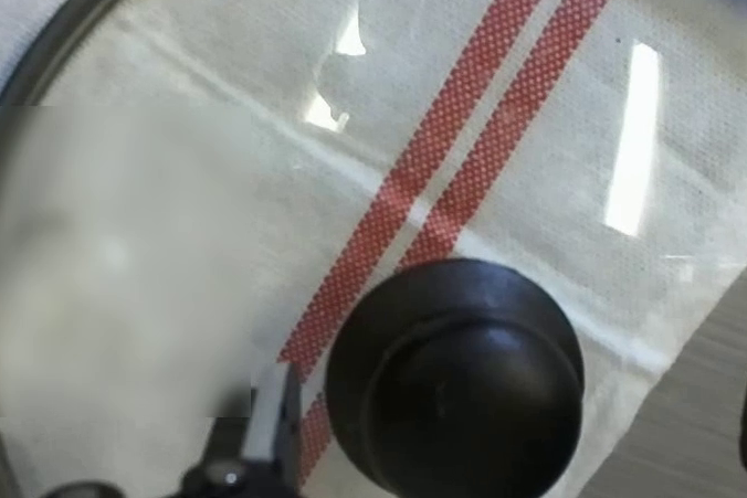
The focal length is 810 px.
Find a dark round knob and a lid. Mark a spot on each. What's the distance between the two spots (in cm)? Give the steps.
Dark round knob: pixel (455, 377), depth ≈ 16.4 cm
Lid: pixel (343, 93), depth ≈ 20.3 cm
Offset in the image plane ≈ 7.2 cm
Depth offset = 20.3 − 16.4 = 3.9 cm
Total distance = √(offset in the image plane² + depth offset²) = √(7.2² + 3.9²) = 8.2 cm
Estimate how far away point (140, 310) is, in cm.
21.3
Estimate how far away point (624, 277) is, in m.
0.218
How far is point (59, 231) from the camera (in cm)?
20.7
